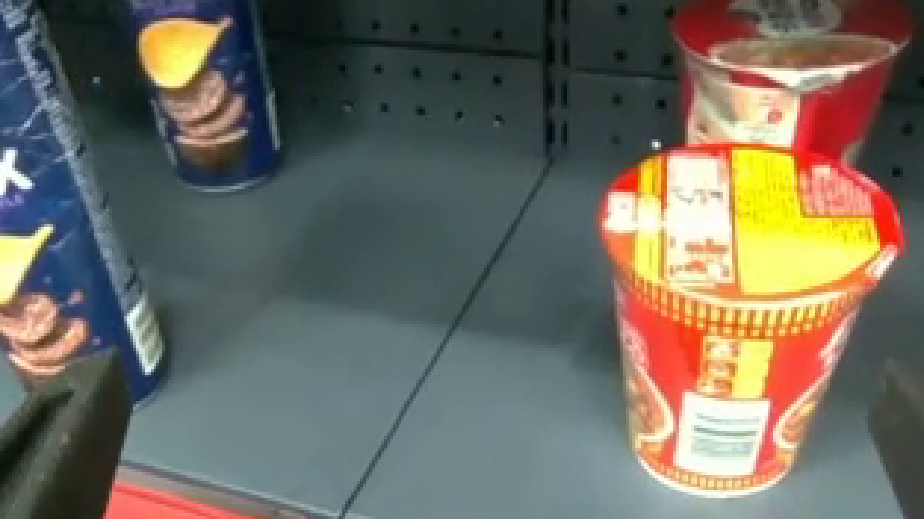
the red noodle cup @ x=748, y=228 actual length - 12.2 centimeters.
estimated width of the red noodle cup @ x=748, y=228 - 7.7 centimeters.
the red noodle cup @ x=748, y=228 depth from viewpoint - 32.5 centimeters.
